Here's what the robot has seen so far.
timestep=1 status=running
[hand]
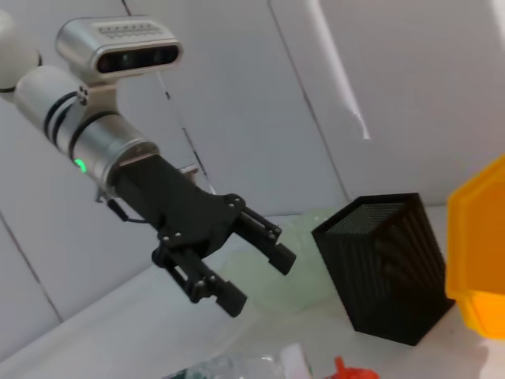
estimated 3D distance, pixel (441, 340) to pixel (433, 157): 31.1 centimetres
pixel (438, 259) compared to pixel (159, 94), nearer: Pixel (438, 259)
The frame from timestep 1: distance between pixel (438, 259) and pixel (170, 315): 43.4 centimetres
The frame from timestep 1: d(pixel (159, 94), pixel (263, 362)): 78.6 centimetres
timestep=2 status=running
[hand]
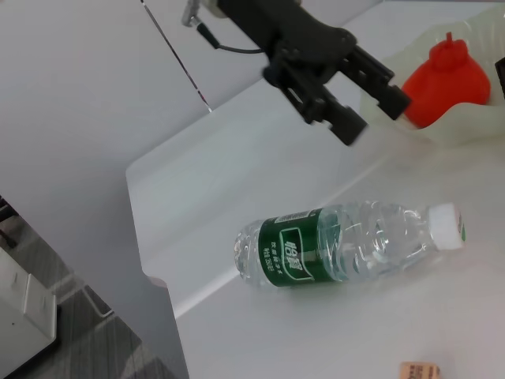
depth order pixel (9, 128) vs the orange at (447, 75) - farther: Pixel (9, 128)
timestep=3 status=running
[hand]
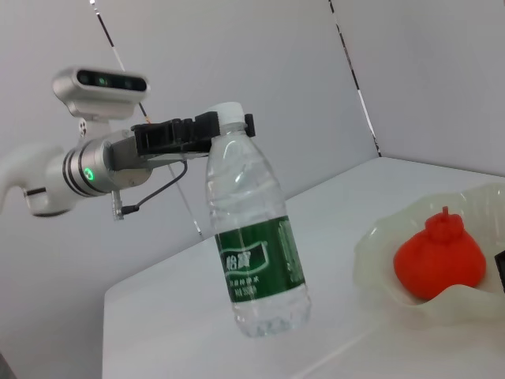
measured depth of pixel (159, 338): 63.4 centimetres
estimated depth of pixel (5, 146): 81.6 centimetres
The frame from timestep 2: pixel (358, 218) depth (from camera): 36.9 centimetres
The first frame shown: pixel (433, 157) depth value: 64.7 centimetres
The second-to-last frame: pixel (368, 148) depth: 54.7 centimetres
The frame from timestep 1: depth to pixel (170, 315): 72.1 centimetres
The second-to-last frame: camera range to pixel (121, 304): 106.5 centimetres
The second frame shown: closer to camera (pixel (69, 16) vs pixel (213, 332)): Pixel (213, 332)
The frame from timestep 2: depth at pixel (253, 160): 67.4 centimetres
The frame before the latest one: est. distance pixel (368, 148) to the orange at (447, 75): 11.4 centimetres
